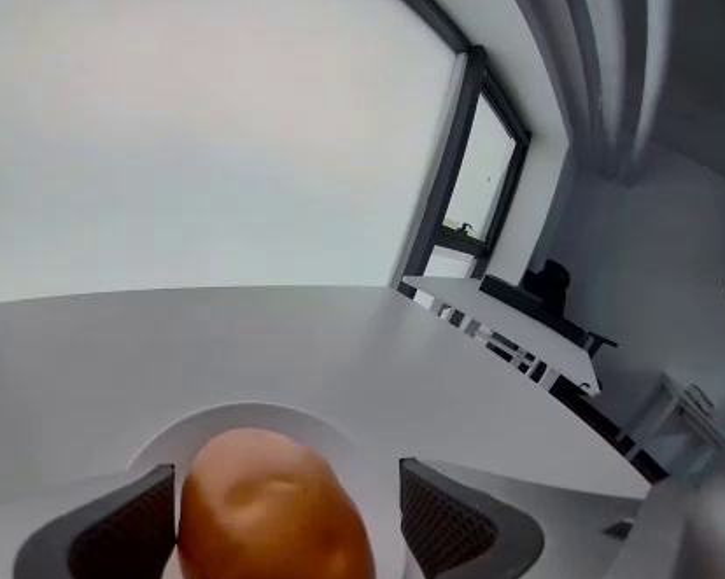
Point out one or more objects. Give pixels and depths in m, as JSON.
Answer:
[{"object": "white tabletop", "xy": [172, 347], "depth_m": 0.233}, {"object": "potato", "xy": [274, 560], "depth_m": 0.047}]

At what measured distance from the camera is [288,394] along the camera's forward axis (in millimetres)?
241

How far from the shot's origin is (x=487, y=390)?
0.379 metres

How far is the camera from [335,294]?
51.2 cm

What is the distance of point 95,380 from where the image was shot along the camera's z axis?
15.2 cm

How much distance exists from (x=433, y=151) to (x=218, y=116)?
92.2 centimetres

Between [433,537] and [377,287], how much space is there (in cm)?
57.1

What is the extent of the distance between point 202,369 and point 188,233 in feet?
1.718

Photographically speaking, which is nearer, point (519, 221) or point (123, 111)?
point (123, 111)

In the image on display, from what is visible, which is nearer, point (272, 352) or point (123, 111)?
point (272, 352)

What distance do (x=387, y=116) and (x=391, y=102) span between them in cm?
5.5

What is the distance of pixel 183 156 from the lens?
516 millimetres

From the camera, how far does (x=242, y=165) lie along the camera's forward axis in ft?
2.084

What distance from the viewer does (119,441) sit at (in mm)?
122

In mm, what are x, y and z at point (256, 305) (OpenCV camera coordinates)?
(-158, 21, 376)

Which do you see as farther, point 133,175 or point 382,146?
point 382,146

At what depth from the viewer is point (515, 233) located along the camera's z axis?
1750 millimetres

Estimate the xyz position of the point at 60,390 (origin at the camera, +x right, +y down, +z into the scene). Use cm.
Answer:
(-25.8, 8.0, 12.3)
